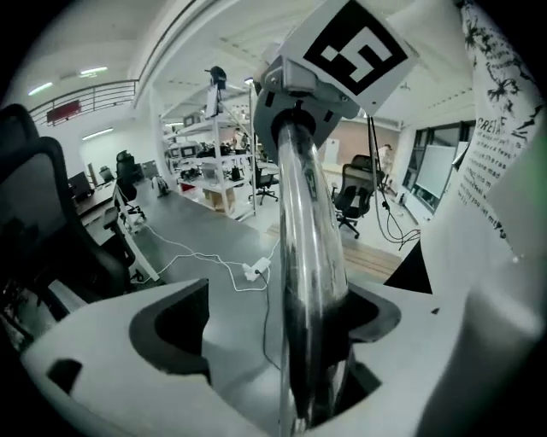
**Question:** Measured from the camera, is the surface at (214, 282) farther than the surface at (158, 189)?
**Answer:** No.

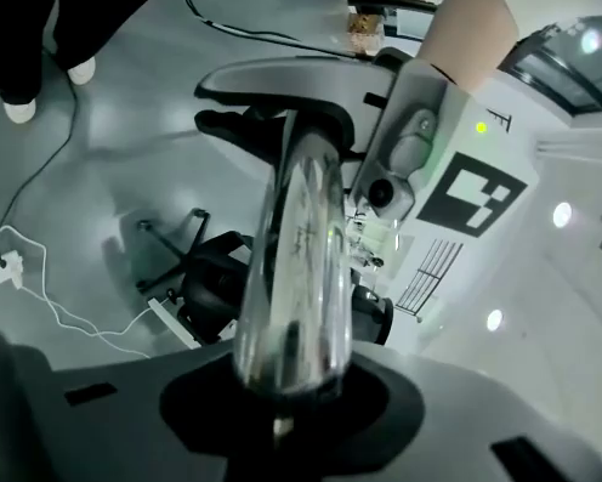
**Question:** Measured from the camera, is the surface at (405, 306) farther than the surface at (452, 282)?
**Answer:** Yes.

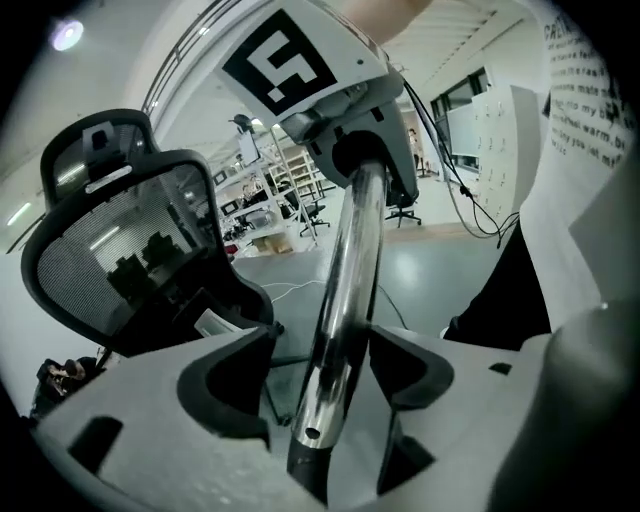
**Question:** Measured from the camera, is the surface at (272, 300) farther than the surface at (207, 239)?
**Answer:** Yes.

